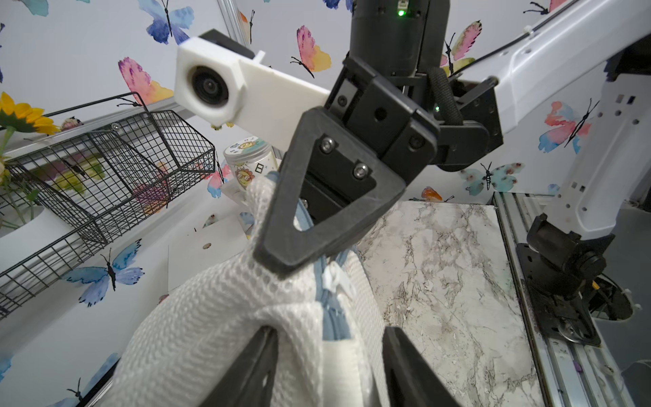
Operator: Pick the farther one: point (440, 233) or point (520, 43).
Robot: point (440, 233)
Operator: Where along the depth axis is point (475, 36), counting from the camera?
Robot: 516 mm
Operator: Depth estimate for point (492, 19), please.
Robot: 491 mm
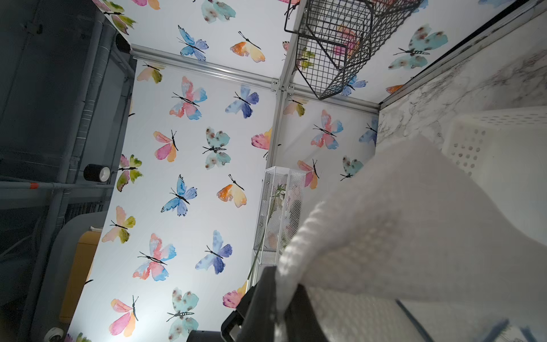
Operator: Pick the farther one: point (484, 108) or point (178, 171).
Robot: point (178, 171)
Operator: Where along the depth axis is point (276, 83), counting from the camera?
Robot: 723 mm
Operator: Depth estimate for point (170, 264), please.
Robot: 676 mm
